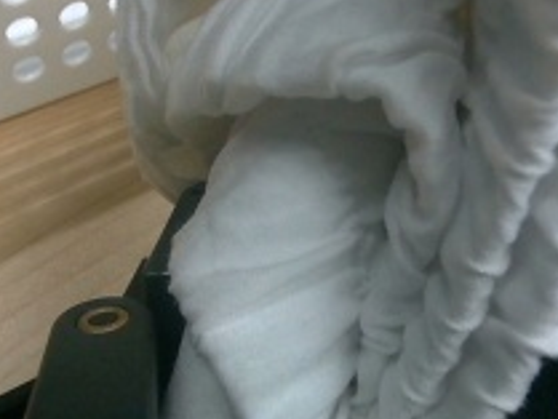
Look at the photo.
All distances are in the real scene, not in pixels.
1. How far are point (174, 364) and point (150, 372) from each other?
Close to 1.5 cm.
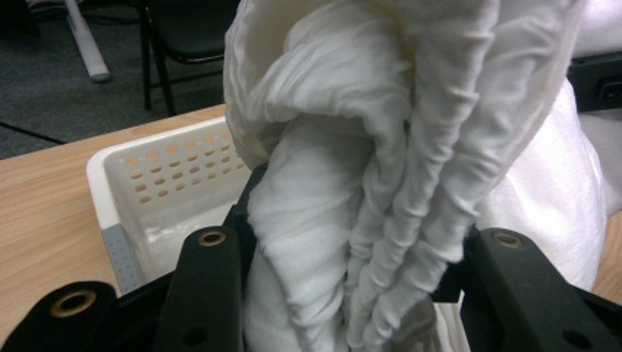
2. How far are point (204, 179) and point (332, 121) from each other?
Close to 24.5 cm.
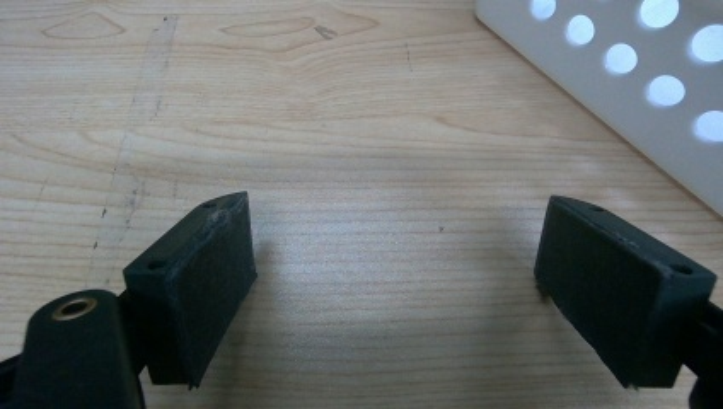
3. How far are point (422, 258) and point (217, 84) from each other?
Close to 9.5 cm.
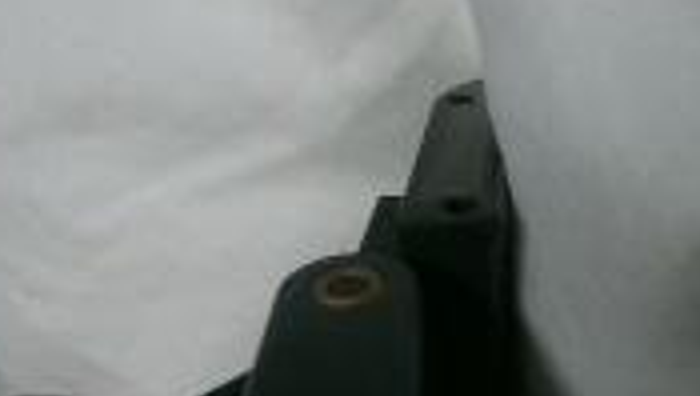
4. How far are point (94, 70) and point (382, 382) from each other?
Close to 6.9 cm.
